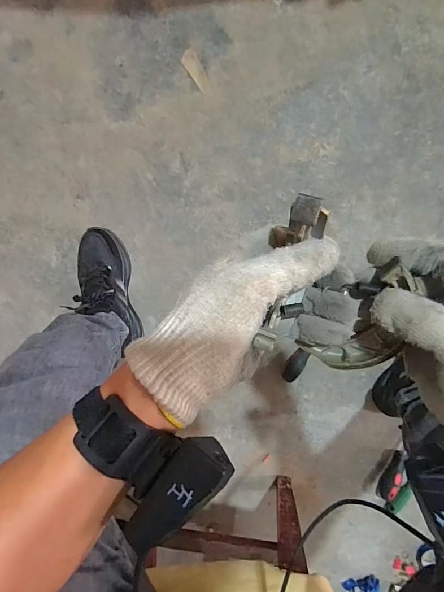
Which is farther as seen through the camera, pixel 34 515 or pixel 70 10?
pixel 70 10

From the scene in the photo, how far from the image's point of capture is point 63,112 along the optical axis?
0.678 meters

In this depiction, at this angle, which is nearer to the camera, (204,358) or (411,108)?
(204,358)

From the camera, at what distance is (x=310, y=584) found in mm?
448

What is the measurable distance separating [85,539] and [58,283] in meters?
0.604

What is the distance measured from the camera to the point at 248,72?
636mm

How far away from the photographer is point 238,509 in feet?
2.510

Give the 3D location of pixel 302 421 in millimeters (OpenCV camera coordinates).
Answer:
(174, 271, 732)

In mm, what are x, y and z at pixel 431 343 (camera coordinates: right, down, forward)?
(125, 28, 203)

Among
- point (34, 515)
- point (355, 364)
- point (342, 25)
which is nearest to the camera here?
point (34, 515)

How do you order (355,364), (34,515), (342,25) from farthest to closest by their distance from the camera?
(342,25) > (355,364) > (34,515)

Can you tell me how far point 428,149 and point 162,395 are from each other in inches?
27.11

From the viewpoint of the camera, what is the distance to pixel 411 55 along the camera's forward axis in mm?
609

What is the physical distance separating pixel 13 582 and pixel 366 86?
0.791m

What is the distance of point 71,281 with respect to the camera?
2.371ft

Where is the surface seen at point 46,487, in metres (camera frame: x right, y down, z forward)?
(-0.100, 0.110, 0.194)

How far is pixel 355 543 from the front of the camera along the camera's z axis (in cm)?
75.6

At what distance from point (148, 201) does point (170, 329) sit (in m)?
0.536

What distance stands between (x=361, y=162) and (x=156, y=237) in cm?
42.4

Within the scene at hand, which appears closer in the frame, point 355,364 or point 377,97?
point 355,364

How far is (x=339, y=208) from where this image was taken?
2.204ft

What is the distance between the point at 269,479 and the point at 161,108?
0.811 meters

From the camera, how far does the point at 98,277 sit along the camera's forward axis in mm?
640
